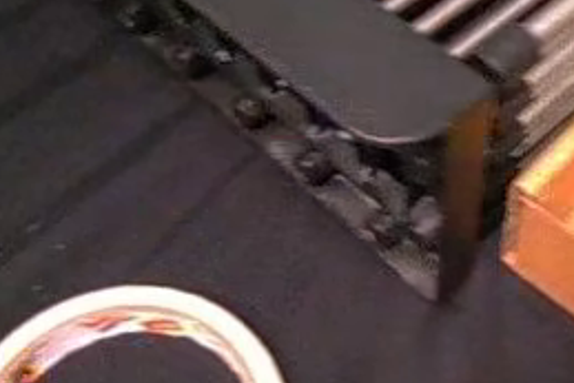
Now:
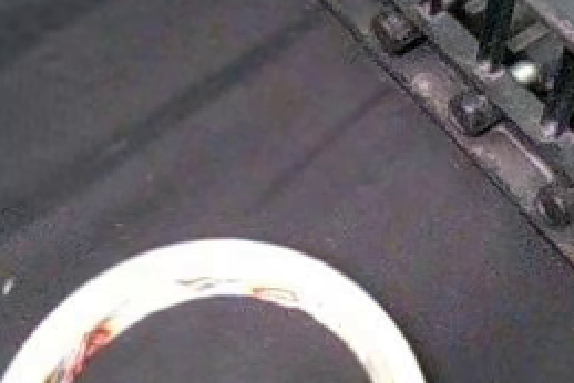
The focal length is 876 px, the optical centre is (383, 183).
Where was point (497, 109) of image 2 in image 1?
[328, 162]
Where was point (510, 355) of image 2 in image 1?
[353, 351]
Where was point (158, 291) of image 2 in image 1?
[70, 335]
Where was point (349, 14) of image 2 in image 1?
[214, 101]
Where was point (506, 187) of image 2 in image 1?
[345, 222]
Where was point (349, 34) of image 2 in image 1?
[217, 116]
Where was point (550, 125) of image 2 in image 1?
[365, 168]
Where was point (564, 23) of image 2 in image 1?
[310, 91]
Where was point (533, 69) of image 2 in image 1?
hidden
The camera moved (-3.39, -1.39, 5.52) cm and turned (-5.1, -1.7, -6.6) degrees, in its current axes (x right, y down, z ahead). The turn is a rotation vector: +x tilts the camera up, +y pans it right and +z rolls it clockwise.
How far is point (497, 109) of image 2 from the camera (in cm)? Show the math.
In image 1: (328, 162)
Lens distortion: small
Corrected for the turn = (328, 162) rotated by (5.1, 1.7, 6.6) degrees = (361, 79)
Parallax in x = 361 - 497 = -136 px
Pixels from centre = 361 - 383 = -22 px
Depth = (focal length * move right - pixels from centre * move ahead) / parallax = (876 * (-3.39) - (-22) * 5.52) / (-136) = (-2969.64 - (-121.44)) / (-136) = -2848.2 / (-136) = 20.9 cm
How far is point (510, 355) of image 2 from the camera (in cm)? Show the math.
In image 1: (353, 351)
Lens distortion: small
Corrected for the turn = (353, 351) rotated by (5.1, 1.7, 6.6) degrees = (365, 268)
Parallax in x = 365 - 510 = -145 px
Pixels from centre = 365 - 383 = -18 px
Depth = (focal length * move right - pixels from centre * move ahead) / parallax = (876 * (-3.39) - (-18) * 5.52) / (-145) = (-2969.64 - (-99.36)) / (-145) = -2870.28 / (-145) = 19.8 cm
